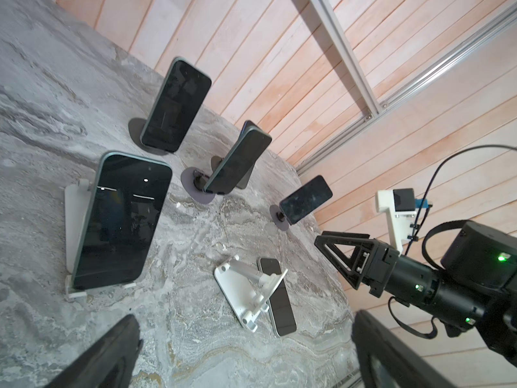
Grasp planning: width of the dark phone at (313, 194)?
Maybe 2.7 inches.
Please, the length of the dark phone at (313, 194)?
5.7 inches end to end.
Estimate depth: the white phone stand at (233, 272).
15.9 inches from the camera.
